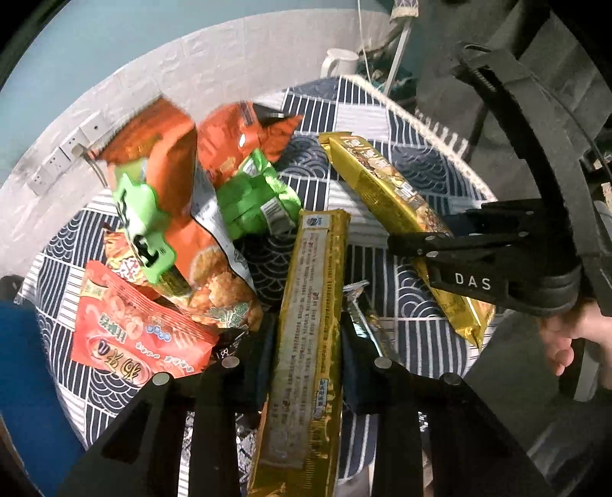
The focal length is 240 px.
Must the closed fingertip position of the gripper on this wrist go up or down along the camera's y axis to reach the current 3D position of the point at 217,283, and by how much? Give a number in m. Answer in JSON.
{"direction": "up", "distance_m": 0.019}

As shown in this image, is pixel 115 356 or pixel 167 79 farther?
pixel 167 79

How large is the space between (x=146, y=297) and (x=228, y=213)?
0.099 m

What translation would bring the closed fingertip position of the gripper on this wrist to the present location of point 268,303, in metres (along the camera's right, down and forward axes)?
(-0.031, 0.006, 0.074)

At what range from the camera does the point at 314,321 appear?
0.360ft

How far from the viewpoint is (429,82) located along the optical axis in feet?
0.854

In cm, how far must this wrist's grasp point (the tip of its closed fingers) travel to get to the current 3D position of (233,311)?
5.0

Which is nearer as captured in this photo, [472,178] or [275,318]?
[275,318]

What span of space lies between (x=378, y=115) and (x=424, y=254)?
0.243 meters

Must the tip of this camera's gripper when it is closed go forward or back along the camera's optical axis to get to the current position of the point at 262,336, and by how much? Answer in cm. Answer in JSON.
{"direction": "back", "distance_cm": 3.3}

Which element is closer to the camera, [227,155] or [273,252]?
[227,155]

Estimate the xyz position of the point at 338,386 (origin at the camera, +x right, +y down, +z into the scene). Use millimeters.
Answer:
(14, 53, 86)

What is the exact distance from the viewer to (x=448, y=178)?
242 mm

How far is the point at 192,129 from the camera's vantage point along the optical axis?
0.295ft

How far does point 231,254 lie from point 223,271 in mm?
12

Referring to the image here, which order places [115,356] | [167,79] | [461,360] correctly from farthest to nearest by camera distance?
[167,79] > [461,360] > [115,356]

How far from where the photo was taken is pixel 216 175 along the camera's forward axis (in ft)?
0.591

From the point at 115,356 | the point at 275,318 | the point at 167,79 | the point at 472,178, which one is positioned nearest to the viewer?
the point at 275,318

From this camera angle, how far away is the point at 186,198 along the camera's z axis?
10.8 centimetres

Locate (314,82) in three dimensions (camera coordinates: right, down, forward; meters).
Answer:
(0.015, -0.273, 0.291)

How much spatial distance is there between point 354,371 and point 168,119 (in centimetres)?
13.8

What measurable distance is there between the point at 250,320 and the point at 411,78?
1246 mm

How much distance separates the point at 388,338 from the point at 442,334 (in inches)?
2.29

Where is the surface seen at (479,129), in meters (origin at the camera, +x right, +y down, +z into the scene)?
(0.252, -0.184, 0.228)

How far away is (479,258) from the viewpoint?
81 millimetres

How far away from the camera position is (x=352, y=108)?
28.3 cm

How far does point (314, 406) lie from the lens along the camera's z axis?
0.261ft
